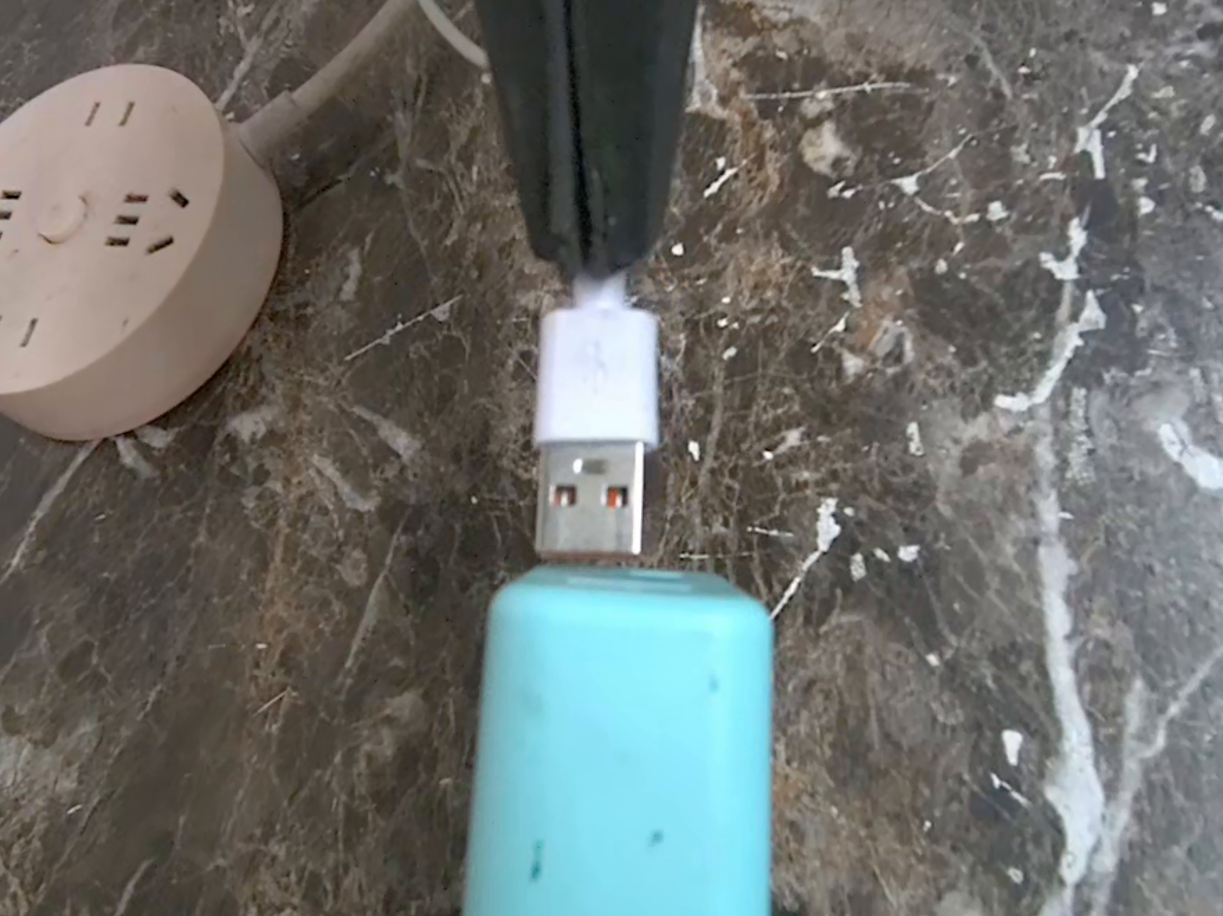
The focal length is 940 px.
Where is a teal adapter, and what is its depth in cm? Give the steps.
Location: (618, 841)
Endpoints: (467, 869), (770, 871)
Size in pixels = √((770 - 467)² + (871 - 869)²) = 303 px
Physical size ≈ 2.6 cm
Depth = focal length · physical size / size in pixels = 940 · 2.6 / 303 = 8.1 cm
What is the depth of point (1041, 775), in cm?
17.2
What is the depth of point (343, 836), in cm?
20.2
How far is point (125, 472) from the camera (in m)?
0.255
